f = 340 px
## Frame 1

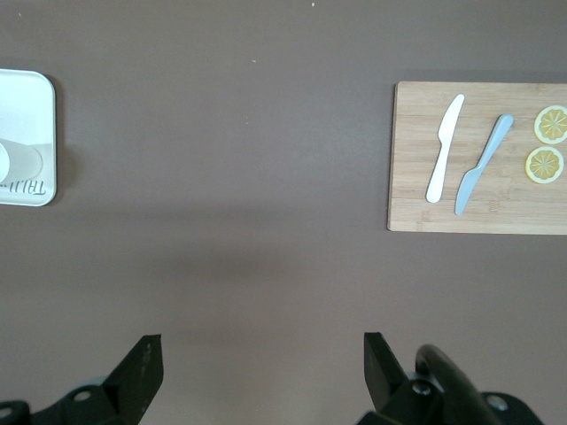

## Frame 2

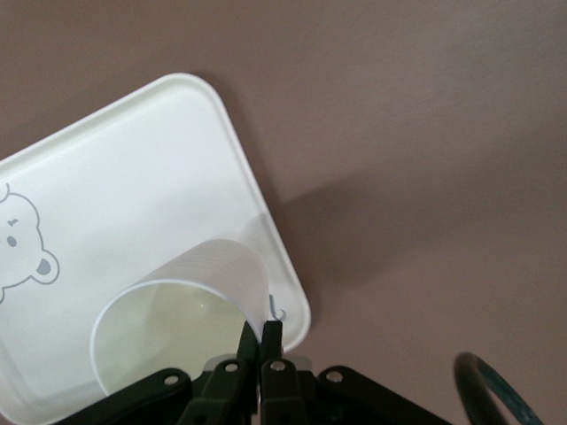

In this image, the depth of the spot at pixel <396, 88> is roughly 231 mm.
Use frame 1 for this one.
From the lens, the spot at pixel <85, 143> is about 569 mm away.
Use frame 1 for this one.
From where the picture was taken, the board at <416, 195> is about 555 mm away.
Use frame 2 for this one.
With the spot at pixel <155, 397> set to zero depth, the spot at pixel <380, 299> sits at 160 mm.
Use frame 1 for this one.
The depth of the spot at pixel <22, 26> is 547 mm.
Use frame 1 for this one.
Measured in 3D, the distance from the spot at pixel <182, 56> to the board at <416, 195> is 440 mm.
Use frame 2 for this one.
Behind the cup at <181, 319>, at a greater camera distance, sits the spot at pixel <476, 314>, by 55 mm.
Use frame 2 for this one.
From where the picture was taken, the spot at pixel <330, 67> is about 234 mm away.
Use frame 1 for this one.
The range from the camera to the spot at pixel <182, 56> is 548 mm.
